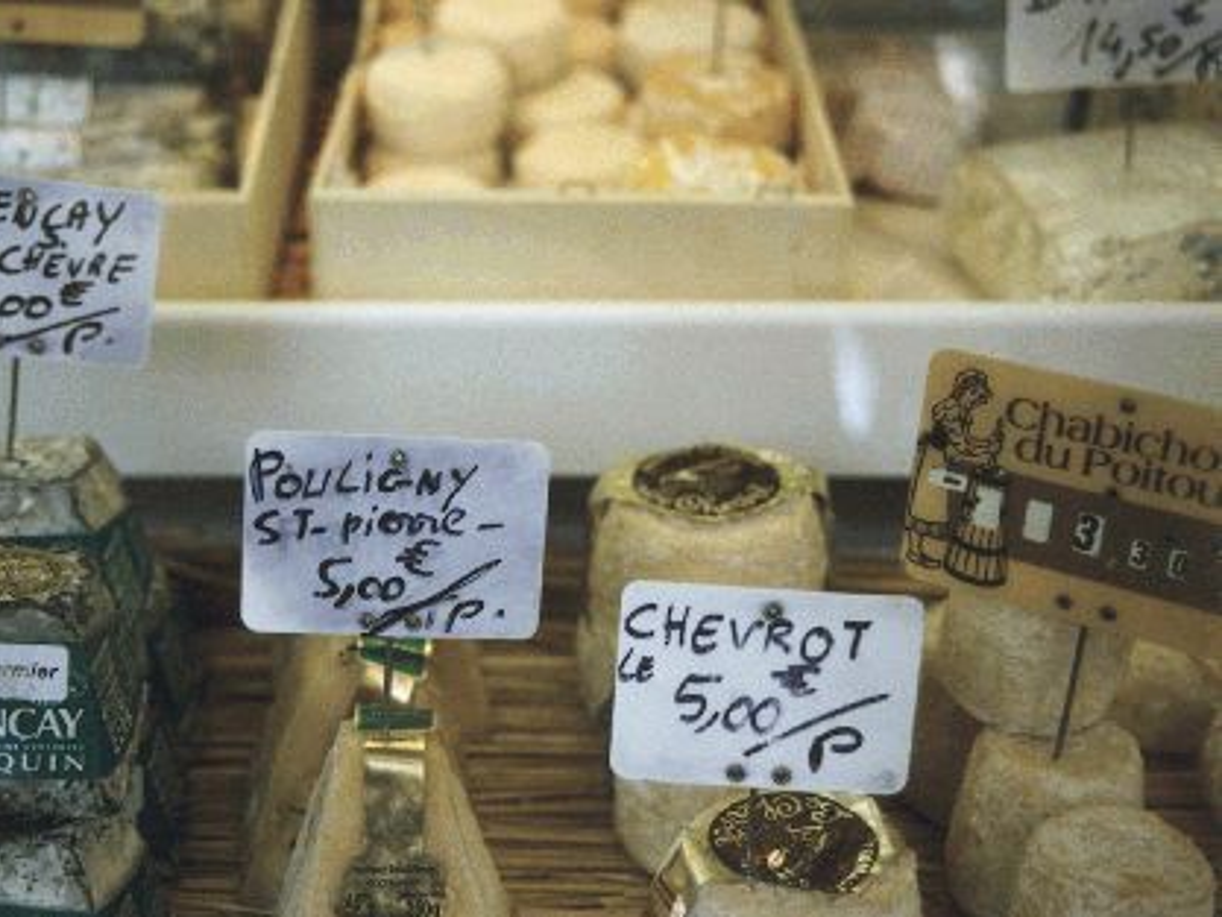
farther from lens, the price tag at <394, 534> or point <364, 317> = point <364, 317>
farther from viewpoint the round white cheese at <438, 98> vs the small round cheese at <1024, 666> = round white cheese
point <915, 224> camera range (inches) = 43.7
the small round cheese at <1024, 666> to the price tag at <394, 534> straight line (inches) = 8.3
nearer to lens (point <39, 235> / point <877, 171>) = point <39, 235>
